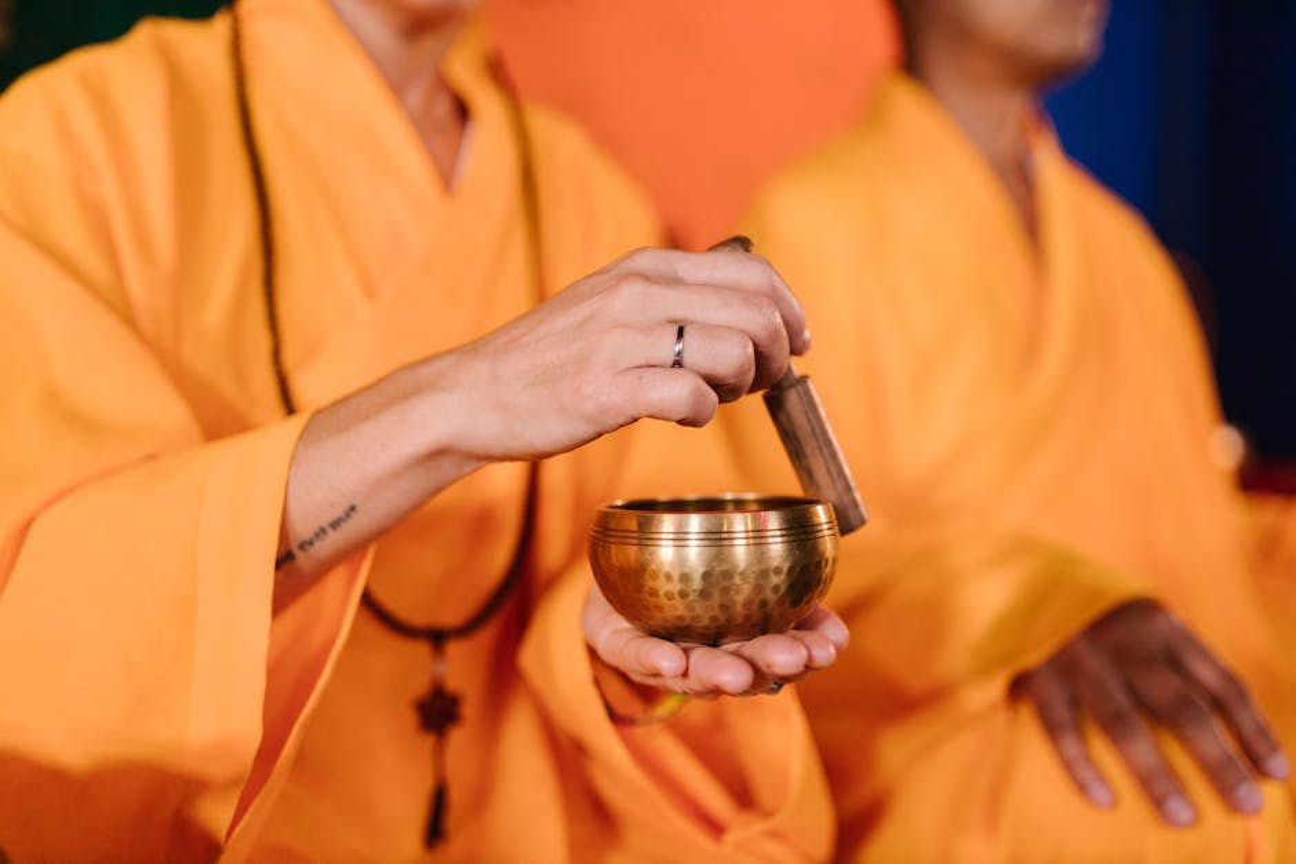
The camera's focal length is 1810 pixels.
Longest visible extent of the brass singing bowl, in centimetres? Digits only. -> 10.8
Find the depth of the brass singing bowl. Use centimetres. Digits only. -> 79.5
